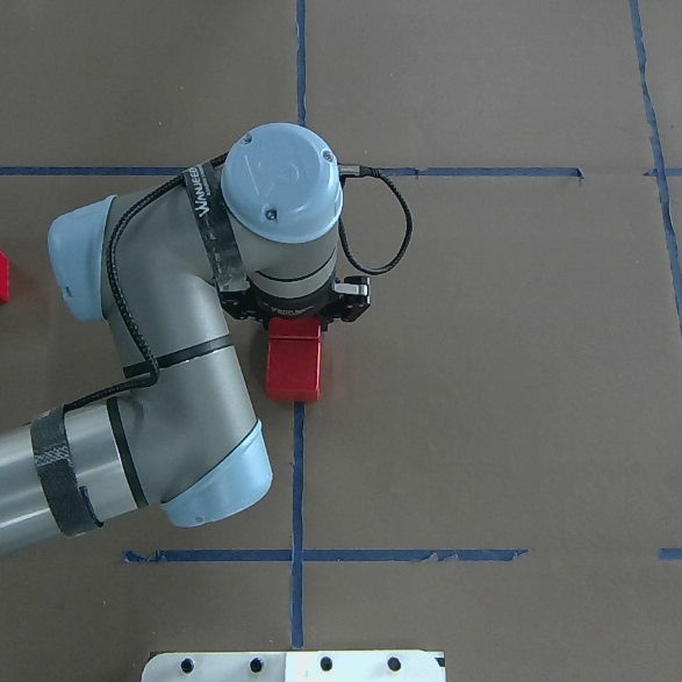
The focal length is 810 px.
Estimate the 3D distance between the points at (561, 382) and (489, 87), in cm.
34.9
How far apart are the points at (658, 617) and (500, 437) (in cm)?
20.8
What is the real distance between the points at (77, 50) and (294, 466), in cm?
54.2
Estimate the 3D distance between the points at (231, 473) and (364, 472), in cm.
29.3
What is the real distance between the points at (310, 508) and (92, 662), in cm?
23.5
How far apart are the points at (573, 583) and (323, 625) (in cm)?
23.3
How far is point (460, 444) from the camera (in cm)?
79.4
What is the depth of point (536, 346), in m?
0.828
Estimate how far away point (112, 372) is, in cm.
81.7
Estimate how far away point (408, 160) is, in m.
0.902
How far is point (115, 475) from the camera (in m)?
0.502
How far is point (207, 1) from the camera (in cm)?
97.5
